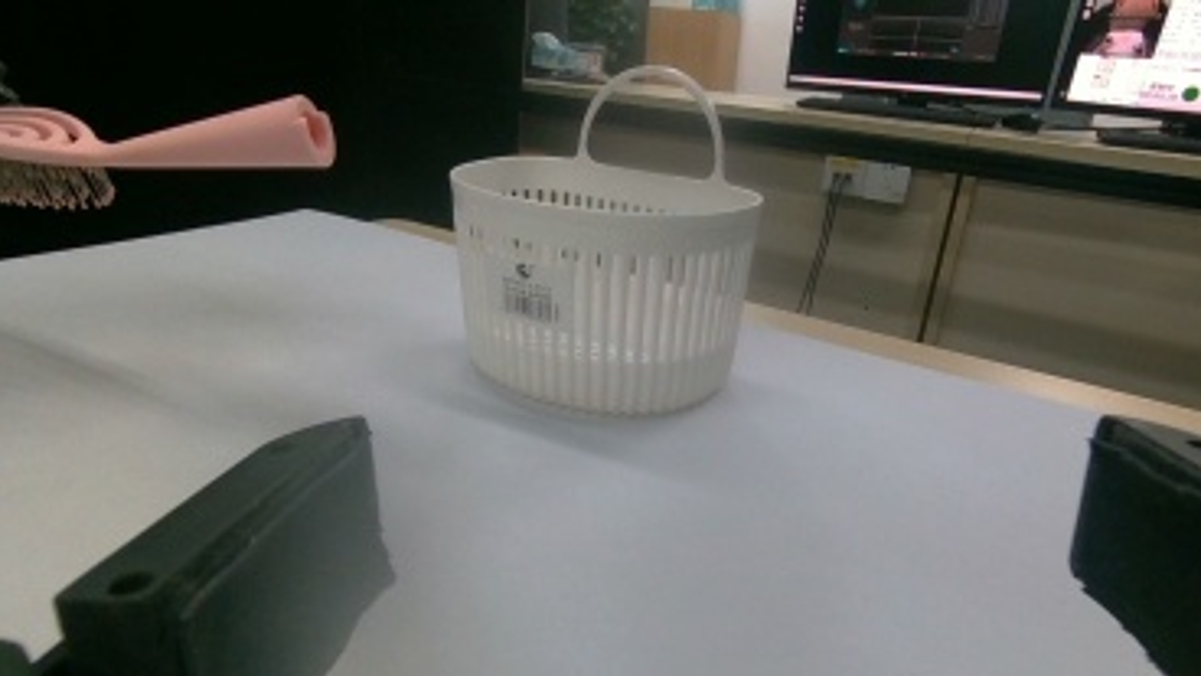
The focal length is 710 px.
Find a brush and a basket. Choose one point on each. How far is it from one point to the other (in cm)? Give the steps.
Brush: at (148, 145), depth ≈ 29.9 cm
Basket: at (605, 295), depth ≈ 31.4 cm
Offset in the image plane ≈ 20.3 cm
Depth offset = 31.4 - 29.9 = 1.5 cm
Distance = √(offset in the image plane² + depth offset²) = √(20.3² + 1.5²) = 20.4 cm
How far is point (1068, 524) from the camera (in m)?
0.29
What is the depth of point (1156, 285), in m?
1.30
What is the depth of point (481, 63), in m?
1.39
